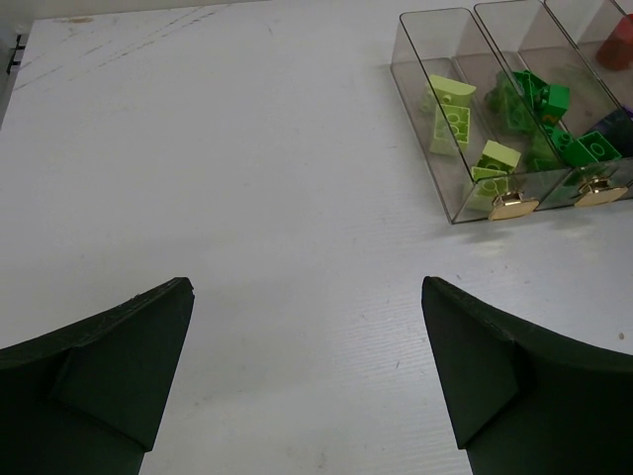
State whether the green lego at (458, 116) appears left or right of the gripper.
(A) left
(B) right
(B) right
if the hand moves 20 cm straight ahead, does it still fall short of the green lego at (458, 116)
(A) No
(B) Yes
(B) Yes
